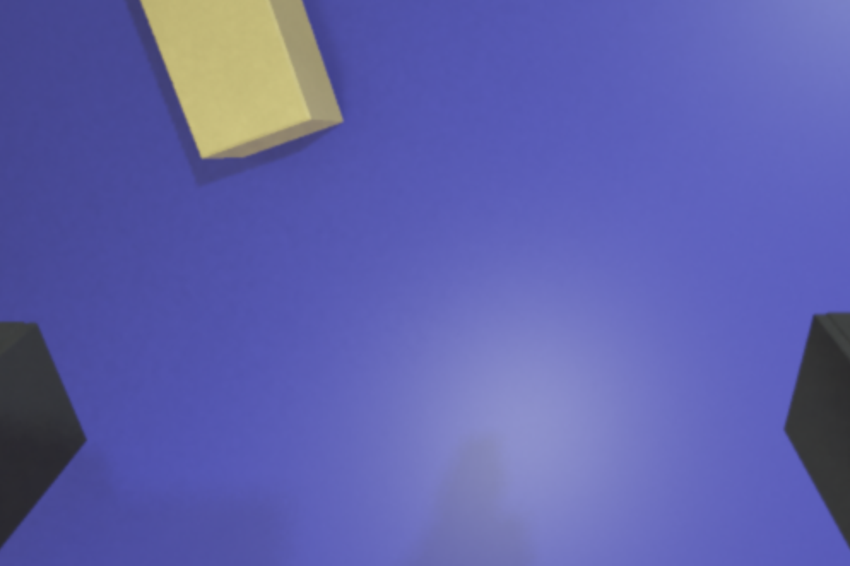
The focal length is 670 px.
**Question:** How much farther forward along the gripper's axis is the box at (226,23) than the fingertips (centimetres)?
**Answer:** Roughly 15.2 cm.

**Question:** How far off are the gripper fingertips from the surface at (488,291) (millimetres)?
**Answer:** Roughly 151 mm.

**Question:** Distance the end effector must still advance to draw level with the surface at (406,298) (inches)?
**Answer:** Roughly 5.6 in.

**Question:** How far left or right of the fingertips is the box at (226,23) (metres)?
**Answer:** 0.076 m to the left.

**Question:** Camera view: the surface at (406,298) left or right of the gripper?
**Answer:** Left.

